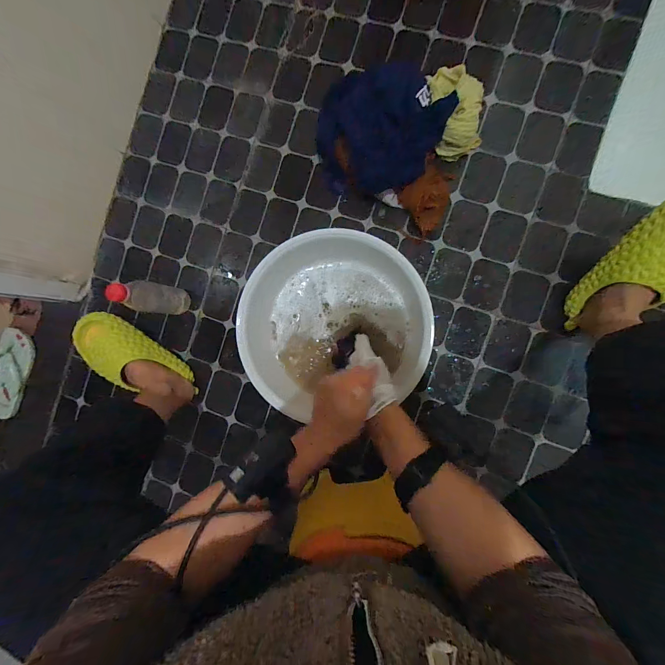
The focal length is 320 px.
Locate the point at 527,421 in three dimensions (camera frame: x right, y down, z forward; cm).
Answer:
(36.5, 16.6, 59.3)

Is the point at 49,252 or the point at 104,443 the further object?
the point at 104,443

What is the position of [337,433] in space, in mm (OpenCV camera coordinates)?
(5, 115, 360)

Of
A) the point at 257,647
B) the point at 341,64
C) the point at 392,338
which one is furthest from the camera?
the point at 341,64

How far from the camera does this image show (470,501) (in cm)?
30.0

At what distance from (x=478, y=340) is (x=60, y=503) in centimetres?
100.4

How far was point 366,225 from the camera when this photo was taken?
0.643m

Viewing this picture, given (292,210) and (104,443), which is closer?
(292,210)

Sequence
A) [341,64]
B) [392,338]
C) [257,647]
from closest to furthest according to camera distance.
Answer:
[257,647]
[392,338]
[341,64]

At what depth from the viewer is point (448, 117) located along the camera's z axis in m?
0.552

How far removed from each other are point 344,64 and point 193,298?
0.587 metres

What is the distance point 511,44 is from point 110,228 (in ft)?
3.019

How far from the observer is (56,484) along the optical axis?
741 mm

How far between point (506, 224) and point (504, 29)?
1.213 ft

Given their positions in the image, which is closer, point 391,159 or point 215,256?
point 391,159

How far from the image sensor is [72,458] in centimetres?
75.6

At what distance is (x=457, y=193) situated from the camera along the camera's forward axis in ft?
2.046

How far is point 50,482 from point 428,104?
1126 millimetres

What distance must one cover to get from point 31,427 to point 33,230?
467 millimetres

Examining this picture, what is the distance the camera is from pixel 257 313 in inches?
23.45

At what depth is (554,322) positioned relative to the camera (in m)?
0.588

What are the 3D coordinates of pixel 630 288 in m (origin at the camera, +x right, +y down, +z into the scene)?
(0.445, -0.066, 0.473)

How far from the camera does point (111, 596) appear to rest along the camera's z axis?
9.43 inches
